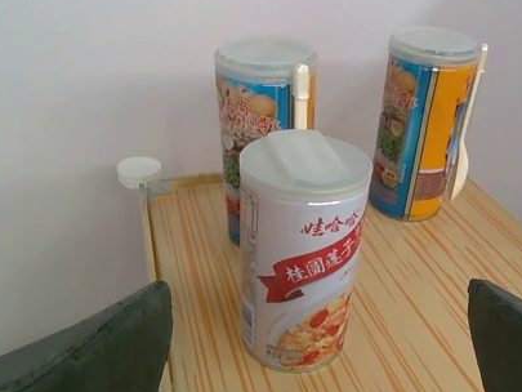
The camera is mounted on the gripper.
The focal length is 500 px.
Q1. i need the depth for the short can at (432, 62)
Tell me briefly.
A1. Close to 14in.

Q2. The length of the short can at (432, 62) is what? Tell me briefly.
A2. Maybe 6in.

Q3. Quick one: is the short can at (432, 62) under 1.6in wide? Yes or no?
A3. no

